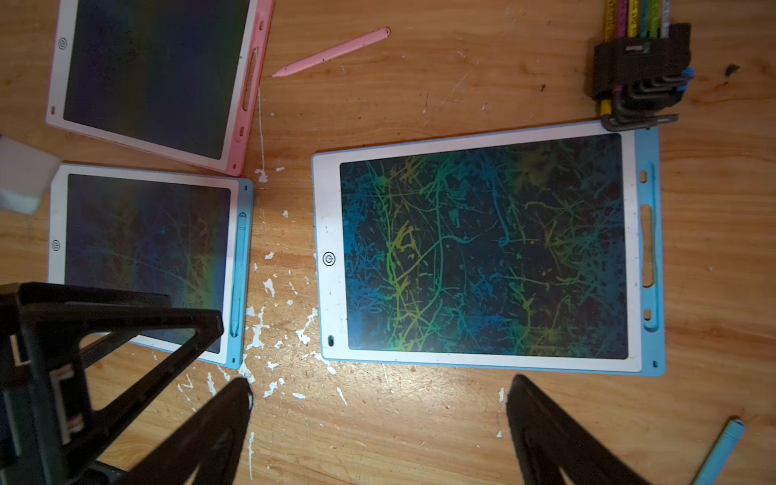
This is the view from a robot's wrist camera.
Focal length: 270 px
**Question:** Based on the wrist camera, what up or down move of the end effector aligns it with the loose pink stylus at 332,53? Use a full sentence.
**Answer:** The end-effector-frame vertical offset from the gripper line to the loose pink stylus at 332,53 comes out to 11.9 cm up.

**Question:** I want to touch the pink tablet at 154,75. How should I move, in my own frame? Use a full sentence.
**Answer:** Relative to the jaws and in their own frame, the pink tablet at 154,75 is 26.0 cm to the left, 10.4 cm up and 28.7 cm forward.

**Question:** Still short of the loose pink stylus at 332,53 after the jaws advance 16 cm straight ahead? Reply YES or NO.
**Answer:** YES

**Question:** Estimate how far the loose pink stylus at 332,53 sits to the left or right of the gripper tips. Use a full sentence.
**Answer:** The lateral shift required before the jaws line up with the loose pink stylus at 332,53 is 5.0 cm to the left.

